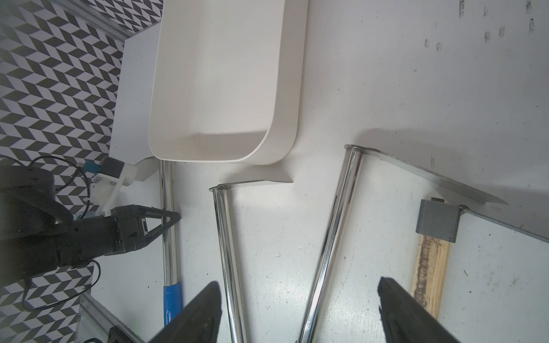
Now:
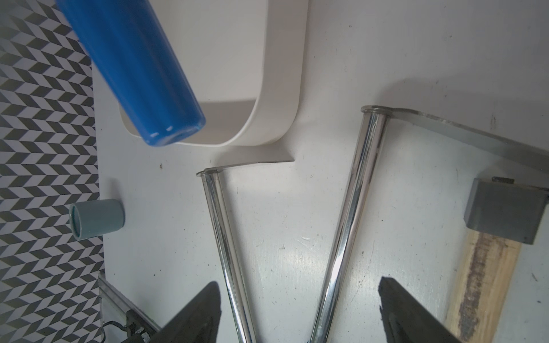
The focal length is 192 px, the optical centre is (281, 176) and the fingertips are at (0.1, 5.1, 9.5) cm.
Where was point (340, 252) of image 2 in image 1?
[327, 257]
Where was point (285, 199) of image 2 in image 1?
[284, 214]
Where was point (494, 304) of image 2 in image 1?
[436, 289]
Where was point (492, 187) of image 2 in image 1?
[429, 203]
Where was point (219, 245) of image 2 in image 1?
[222, 252]
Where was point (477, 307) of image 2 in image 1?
[425, 293]
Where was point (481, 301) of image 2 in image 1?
[427, 287]
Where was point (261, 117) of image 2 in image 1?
[269, 143]
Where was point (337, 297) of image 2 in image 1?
[323, 298]
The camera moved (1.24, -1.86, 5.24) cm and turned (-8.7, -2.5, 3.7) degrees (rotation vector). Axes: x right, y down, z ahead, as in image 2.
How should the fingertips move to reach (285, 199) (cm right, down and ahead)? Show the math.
Match in image 1: (284, 214)
Lens distortion: small, but non-square pixels can throw off triangulation
Estimated depth ≈ 22.6 cm
Right of the camera ≈ 0.5 cm
Down from the camera ≈ 2.5 cm
From the fingertips = (right, down, depth) - fingertips = (0.5, 2.5, 22.6) - (0.1, 5.1, 9.5) = (0.4, -2.6, 13.1) cm
If I closed now, would that point be between the fingertips? no
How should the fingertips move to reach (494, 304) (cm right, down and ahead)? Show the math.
Match in image 1: (436, 289)
Lens distortion: small
With the camera's turn undone = (436, 289) rotated by (8.7, 2.5, -3.7) degrees = (445, 246)
Parallax in y = 246 - 304 = -58 px
Pixels from centre = 246 - 176 = 70 px
Depth = (focal length · move down - pixels from centre · move ahead) / parallax = (192 · (-1.86) - 70 · 5.24) / (-58) = (-357.12 - 366.8) / (-58) = -723.92 / (-58) = 12.5 cm
Right of the camera ≈ 13.9 cm
Down from the camera ≈ 7.8 cm
From the fingertips = (right, down, depth) - fingertips = (13.9, 7.8, 12.5) - (0.1, 5.1, 9.5) = (13.8, 2.7, 3.0) cm
If I closed now, would that point be between the fingertips? no
